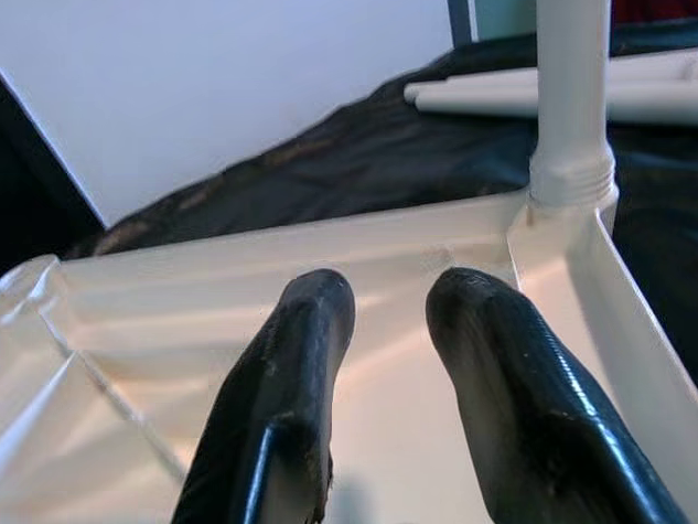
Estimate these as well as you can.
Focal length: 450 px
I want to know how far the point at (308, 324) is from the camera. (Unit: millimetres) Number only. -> 72
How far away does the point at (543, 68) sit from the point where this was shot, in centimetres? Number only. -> 24.5
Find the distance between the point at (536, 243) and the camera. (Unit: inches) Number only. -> 10.0
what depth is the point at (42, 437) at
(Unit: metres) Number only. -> 0.219
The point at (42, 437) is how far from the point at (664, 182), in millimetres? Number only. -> 394
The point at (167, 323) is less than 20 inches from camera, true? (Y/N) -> Y.
